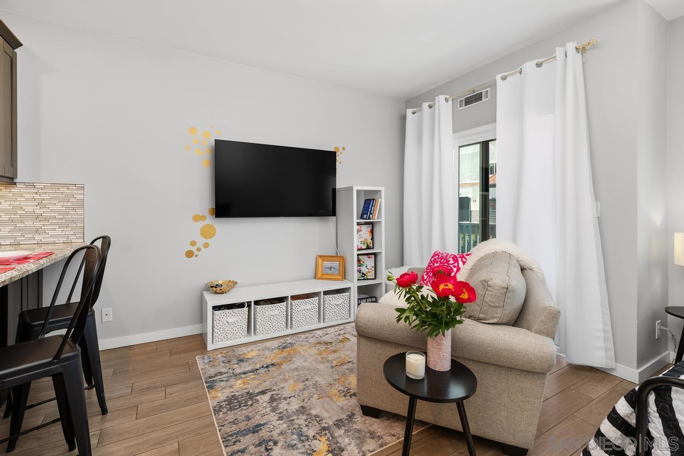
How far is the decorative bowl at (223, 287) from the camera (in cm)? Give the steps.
Edge pixels: (206, 286), (237, 284)
Real span ~ 28.1 cm
Span in pixels = sqrt((237 - 206)**2 + (286 - 284)**2) = 31 px
Focal length ~ 340 px
Depth = focal length * real span / span in pixels = 340 * 28.1 / 31 = 308.2 cm
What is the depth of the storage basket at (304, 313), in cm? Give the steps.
Edge pixels: (304, 294), (304, 327)
Real span ~ 31.8 cm
Span in pixels = 327 - 294 = 33 px
Depth = focal length * real span / span in pixels = 340 * 31.8 / 33 = 327.6 cm
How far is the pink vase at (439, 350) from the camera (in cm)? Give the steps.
Edge pixels: (445, 331), (445, 371)
Real span ~ 17.4 cm
Span in pixels = 371 - 331 = 40 px
Depth = focal length * real span / span in pixels = 340 * 17.4 / 40 = 147.9 cm
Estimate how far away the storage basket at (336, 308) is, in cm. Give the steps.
Edge pixels: (336, 290), (336, 321)
Real span ~ 31.7 cm
Span in pixels = 321 - 290 = 31 px
Depth = focal length * real span / span in pixels = 340 * 31.7 / 31 = 347.7 cm
